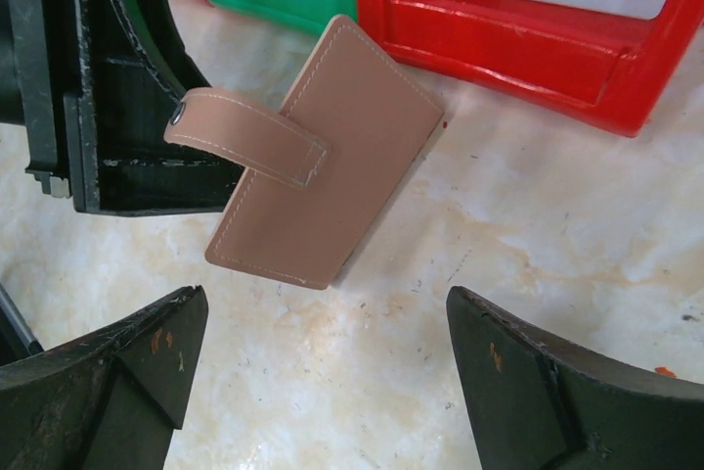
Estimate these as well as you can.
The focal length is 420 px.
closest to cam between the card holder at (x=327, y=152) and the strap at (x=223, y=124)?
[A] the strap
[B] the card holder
[A] the strap
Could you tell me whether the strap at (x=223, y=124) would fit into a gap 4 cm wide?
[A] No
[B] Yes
[B] Yes
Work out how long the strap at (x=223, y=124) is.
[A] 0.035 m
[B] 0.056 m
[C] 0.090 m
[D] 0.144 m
[B] 0.056 m
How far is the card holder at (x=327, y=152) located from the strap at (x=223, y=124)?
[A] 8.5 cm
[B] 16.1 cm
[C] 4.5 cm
[C] 4.5 cm
